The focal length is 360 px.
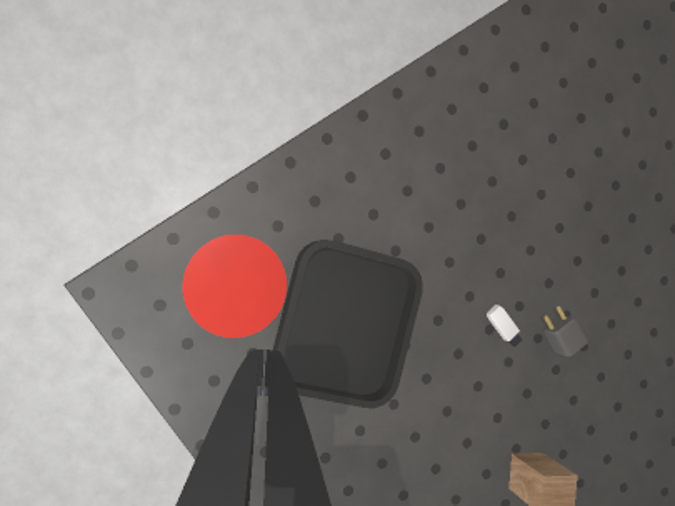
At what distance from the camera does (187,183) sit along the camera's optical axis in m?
1.09

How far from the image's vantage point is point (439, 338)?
42.7 cm

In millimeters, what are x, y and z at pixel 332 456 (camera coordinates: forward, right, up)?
(387, -13, -215)

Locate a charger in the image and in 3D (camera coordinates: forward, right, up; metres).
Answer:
(564,335), at (0.458, 0.237, -0.091)

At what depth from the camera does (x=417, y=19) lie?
136.4cm

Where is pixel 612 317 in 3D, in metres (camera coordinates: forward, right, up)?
(0.510, 0.315, -0.077)

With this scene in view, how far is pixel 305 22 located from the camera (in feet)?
3.99

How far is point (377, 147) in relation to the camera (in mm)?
393

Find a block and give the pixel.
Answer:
[542,483]

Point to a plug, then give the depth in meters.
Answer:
[504,325], 0.446 meters

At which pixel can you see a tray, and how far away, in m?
(349, 323), 0.385 m

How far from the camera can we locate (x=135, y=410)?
1.06m

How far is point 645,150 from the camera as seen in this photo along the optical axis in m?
0.52

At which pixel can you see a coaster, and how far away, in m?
(234, 285), 0.339 m

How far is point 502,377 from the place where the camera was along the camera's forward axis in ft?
1.50
